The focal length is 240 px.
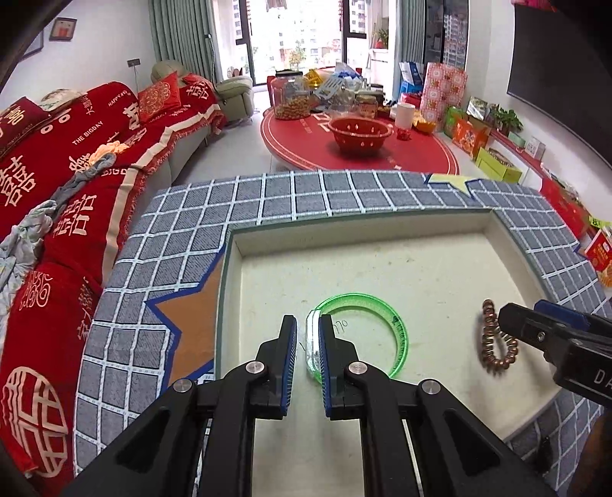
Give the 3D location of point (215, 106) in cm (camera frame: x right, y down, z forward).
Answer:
(-76.6, -128.4, 153.0)

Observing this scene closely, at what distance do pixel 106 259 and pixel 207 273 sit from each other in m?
0.68

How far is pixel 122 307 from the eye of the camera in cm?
18.6

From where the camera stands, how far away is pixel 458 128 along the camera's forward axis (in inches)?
63.11

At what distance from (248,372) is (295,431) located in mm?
88

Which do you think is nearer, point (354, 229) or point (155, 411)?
point (155, 411)

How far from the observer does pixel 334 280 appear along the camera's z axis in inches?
7.73

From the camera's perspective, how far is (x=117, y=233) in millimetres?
628

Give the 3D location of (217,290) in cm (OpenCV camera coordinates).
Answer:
(-8.1, 2.6, 19.8)

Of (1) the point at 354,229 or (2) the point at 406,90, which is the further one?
(2) the point at 406,90

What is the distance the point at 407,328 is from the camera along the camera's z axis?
0.16 metres

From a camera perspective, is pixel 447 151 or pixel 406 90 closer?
pixel 447 151

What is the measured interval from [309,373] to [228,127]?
2.50 meters

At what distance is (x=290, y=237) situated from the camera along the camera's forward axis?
0.21 meters

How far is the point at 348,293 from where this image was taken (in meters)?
0.19

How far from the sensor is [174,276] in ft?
0.69

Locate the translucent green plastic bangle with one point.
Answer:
(359, 336)

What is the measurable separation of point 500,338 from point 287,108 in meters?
0.97
